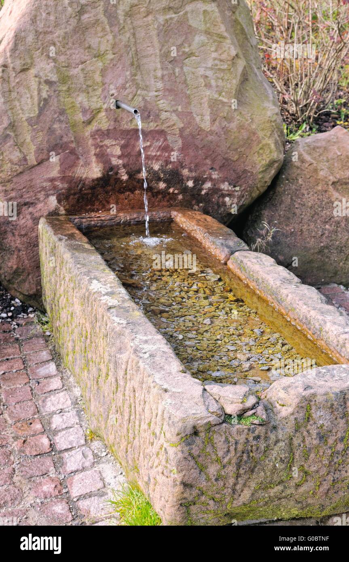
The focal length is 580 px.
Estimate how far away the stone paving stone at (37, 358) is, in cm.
374.8
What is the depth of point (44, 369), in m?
3.615
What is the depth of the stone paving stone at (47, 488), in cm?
274.8
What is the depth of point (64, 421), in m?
3.195
